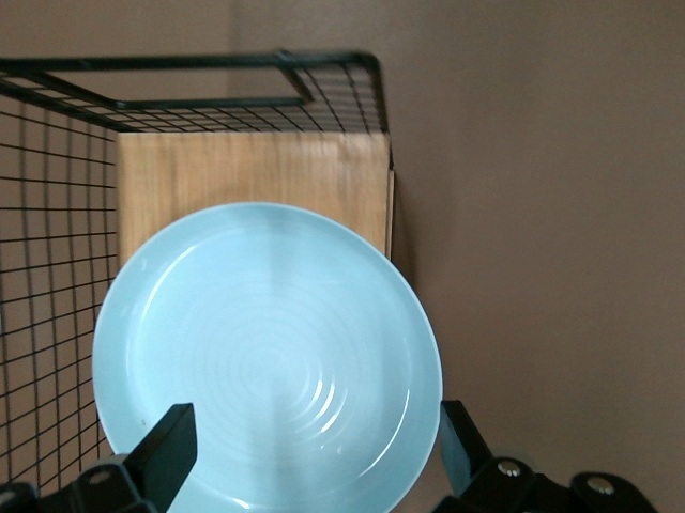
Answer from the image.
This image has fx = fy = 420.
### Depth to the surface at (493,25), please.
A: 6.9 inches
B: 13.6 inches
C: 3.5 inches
B

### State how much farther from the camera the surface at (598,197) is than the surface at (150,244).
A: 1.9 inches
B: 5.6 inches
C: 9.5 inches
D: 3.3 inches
B

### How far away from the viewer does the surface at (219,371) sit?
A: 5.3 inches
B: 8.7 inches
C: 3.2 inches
B

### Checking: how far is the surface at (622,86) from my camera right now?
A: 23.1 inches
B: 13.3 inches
B

